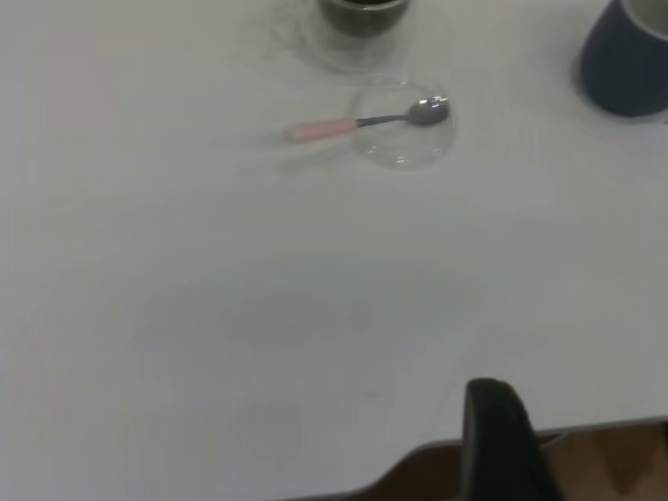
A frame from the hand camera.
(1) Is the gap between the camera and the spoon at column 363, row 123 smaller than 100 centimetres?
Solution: yep
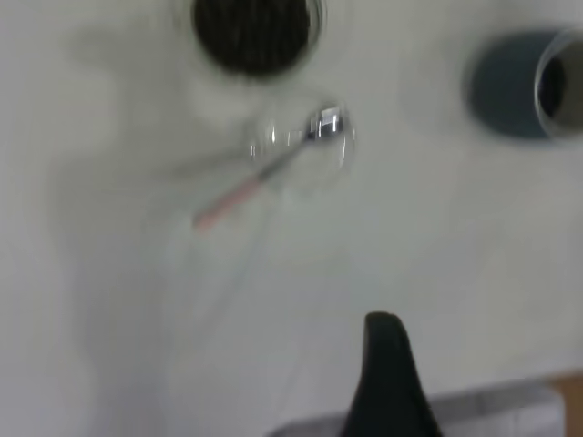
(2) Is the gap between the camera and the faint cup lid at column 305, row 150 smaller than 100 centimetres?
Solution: yep
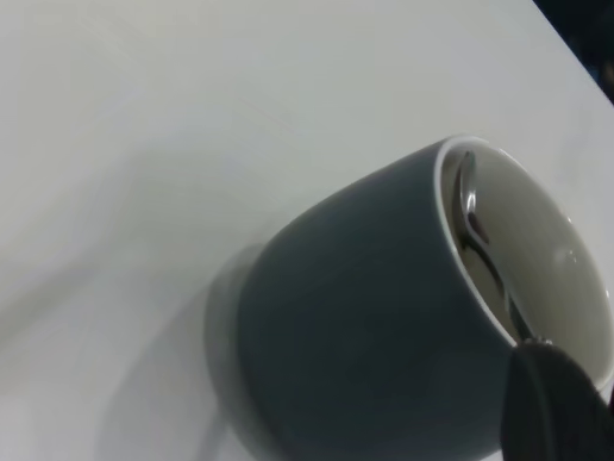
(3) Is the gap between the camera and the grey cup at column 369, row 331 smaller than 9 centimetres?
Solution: nope
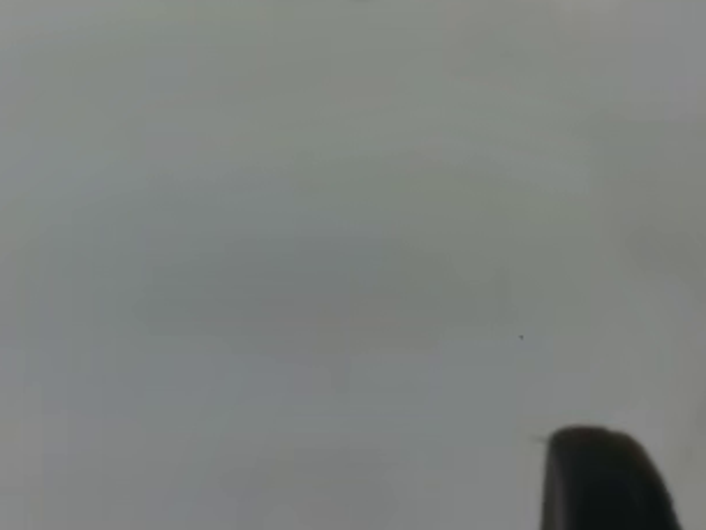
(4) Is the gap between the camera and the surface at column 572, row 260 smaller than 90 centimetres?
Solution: yep
